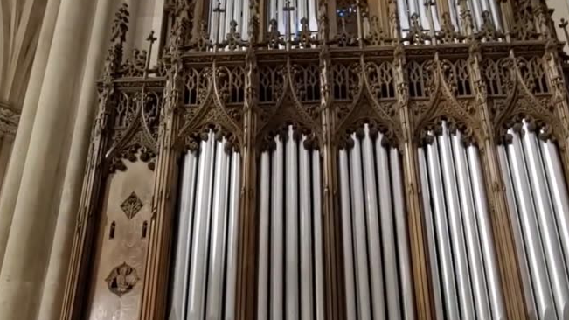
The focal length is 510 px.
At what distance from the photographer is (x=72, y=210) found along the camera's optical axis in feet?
15.6

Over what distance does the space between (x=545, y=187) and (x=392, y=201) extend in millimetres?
1314

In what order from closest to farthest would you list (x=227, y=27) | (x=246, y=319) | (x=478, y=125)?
(x=246, y=319) → (x=478, y=125) → (x=227, y=27)

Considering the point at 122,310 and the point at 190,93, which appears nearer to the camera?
the point at 122,310

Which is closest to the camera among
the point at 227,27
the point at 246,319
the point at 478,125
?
the point at 246,319

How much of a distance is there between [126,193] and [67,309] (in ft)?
3.67

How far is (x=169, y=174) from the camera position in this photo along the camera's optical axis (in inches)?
178

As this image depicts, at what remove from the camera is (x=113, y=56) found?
5.13 meters

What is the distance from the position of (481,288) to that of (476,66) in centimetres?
211

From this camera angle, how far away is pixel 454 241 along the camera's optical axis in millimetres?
4166

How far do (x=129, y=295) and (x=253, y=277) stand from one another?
1054 millimetres

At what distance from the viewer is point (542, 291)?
152 inches

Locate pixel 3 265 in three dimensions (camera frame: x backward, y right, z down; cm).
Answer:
(-451, -243, 92)

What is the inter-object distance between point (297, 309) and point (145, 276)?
124cm

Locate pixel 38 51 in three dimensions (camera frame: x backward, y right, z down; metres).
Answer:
(-5.82, -2.64, -1.15)

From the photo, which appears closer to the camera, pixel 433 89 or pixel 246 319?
pixel 246 319

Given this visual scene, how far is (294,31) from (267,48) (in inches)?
39.6

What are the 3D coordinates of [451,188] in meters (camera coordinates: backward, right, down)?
(-4.40, 1.46, 0.25)

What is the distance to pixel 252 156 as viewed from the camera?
4625mm

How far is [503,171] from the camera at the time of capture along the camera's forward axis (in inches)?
174

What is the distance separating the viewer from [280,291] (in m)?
4.04

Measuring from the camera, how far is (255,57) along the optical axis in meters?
5.06

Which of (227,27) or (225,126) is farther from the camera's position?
(227,27)
